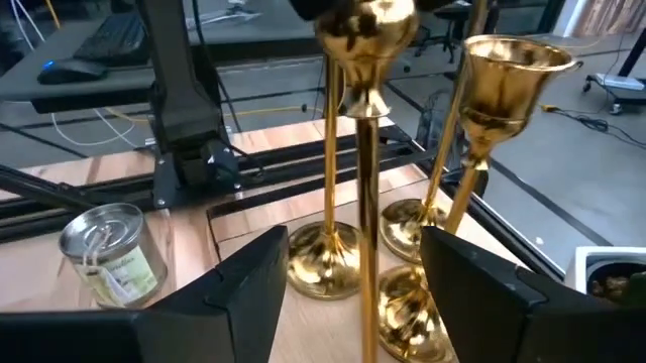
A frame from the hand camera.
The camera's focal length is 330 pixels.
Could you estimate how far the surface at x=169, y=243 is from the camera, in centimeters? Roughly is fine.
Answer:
Depth: 43 centimeters.
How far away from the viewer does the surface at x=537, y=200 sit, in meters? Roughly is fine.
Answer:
Approximately 1.85 meters.
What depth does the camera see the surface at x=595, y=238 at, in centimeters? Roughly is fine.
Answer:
Roughly 163 centimeters.
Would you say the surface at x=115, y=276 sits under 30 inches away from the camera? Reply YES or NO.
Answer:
YES
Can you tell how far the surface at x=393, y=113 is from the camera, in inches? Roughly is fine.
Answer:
Its depth is about 105 inches.
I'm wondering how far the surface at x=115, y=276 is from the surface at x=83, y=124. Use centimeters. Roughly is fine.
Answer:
Just about 254 centimeters.
